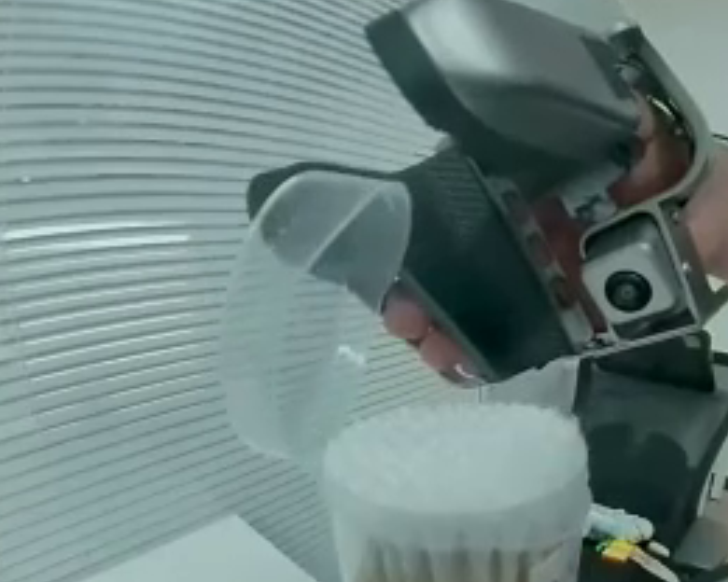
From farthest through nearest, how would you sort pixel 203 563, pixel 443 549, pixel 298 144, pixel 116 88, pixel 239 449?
1. pixel 298 144
2. pixel 239 449
3. pixel 116 88
4. pixel 203 563
5. pixel 443 549

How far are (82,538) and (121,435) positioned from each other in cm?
14.9

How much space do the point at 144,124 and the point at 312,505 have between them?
0.645 m

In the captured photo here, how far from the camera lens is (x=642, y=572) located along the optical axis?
2.095 feet

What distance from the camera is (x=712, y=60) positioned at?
1447 mm

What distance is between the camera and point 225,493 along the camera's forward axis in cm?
60.2

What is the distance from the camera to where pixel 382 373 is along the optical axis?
0.821 meters

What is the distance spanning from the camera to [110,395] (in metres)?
0.513

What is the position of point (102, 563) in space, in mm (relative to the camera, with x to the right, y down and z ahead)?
(-373, 337, 464)

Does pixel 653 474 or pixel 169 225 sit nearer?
pixel 169 225

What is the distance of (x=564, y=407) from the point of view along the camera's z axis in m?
1.336

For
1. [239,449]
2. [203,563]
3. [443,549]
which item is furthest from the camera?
[239,449]

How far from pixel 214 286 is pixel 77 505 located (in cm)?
34.4

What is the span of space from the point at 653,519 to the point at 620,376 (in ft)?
1.354

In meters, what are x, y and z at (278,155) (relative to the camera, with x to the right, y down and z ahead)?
(-0.132, -0.210, 0.674)

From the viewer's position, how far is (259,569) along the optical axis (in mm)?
445

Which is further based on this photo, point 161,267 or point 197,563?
point 161,267

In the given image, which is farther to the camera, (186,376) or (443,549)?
(186,376)

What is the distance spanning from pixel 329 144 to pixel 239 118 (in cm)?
15.9

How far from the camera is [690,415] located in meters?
0.831

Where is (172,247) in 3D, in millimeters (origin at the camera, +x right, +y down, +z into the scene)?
(-255, -64, 574)

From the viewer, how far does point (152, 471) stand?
1.763 feet

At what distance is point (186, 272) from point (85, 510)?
34.0cm
